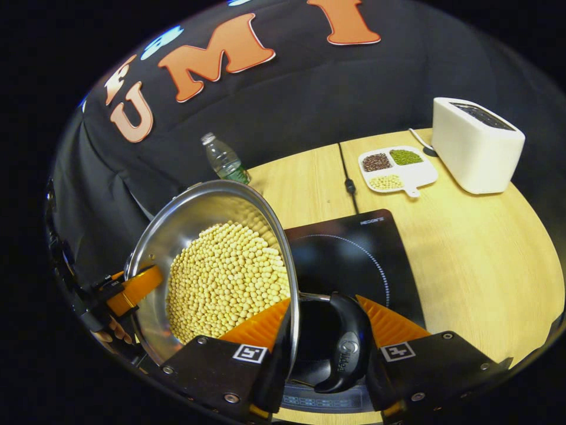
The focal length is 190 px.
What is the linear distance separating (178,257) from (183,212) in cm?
7.3

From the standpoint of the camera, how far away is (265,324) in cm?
9.0

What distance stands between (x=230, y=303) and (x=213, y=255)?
2.72 inches

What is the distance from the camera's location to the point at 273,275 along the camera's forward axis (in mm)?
163

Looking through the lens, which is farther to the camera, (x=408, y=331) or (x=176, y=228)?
(x=176, y=228)

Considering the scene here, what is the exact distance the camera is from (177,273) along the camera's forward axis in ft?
0.748

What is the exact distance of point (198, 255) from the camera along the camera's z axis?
224 mm

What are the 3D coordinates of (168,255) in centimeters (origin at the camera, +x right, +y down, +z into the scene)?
(-17.0, 6.3, 24.0)

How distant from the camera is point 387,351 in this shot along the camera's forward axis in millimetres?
48

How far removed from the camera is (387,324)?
7.4 cm

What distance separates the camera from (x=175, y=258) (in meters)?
0.243

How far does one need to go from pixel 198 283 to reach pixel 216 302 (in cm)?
4.3

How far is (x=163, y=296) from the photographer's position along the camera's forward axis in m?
0.215

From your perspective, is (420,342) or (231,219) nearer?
(420,342)

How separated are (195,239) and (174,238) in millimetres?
34

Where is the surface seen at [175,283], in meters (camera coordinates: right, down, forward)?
(-0.155, 0.103, 0.221)

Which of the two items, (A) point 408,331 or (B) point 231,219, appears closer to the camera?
(A) point 408,331
